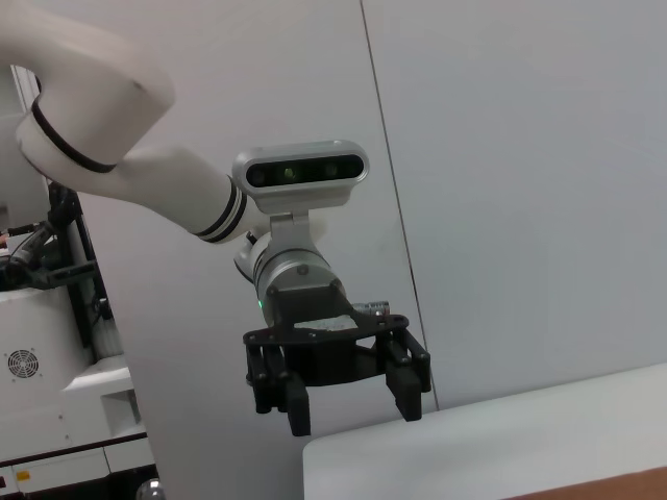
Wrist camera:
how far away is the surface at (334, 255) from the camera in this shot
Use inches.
33.3

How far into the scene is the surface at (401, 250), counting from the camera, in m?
0.853

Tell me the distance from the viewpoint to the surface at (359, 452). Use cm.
78.3

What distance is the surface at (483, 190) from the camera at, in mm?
857

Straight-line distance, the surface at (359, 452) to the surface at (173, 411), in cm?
26.8

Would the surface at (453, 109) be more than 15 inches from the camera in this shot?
yes

